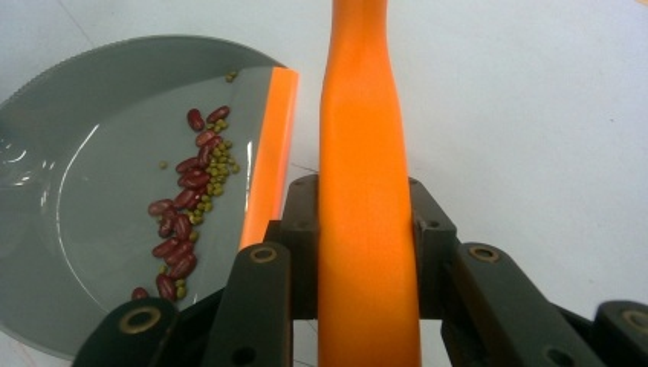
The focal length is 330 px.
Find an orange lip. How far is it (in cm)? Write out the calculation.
Location: (271, 153)
Edges: (258, 157), (288, 163)
Apparent size = √((288 − 258)² + (163 − 157)²) = 31 px
Actual size ≈ 1.7 cm
Depth = focal length × actual size ÷ apparent size = 330 × 1.7 ÷ 31 = 18.1 cm
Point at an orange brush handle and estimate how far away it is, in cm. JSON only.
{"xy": [367, 190], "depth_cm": 8.3}
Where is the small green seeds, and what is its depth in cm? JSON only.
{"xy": [214, 172], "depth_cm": 18.4}
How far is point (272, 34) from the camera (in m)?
0.238
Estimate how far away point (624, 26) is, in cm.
21.7
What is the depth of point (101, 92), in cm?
20.1
